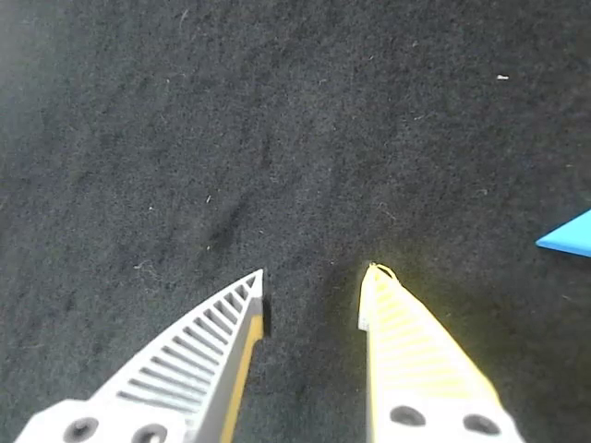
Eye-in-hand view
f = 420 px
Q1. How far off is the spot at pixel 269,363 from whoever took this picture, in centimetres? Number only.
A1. 14.2

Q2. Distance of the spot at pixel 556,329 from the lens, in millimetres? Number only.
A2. 125

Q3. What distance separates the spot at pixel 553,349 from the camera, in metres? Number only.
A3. 0.124

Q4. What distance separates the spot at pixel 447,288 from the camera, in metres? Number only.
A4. 0.134

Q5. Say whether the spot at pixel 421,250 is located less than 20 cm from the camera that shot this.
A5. Yep.

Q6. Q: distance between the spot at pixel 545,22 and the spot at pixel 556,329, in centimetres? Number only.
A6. 10.2

